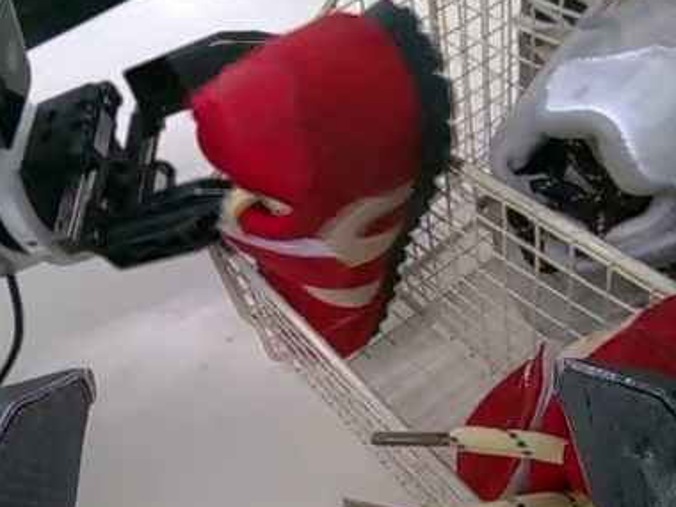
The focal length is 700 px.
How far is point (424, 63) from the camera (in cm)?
17.9
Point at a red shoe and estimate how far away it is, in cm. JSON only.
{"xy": [324, 127], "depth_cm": 17.5}
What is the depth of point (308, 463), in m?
0.330
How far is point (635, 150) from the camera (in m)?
0.163
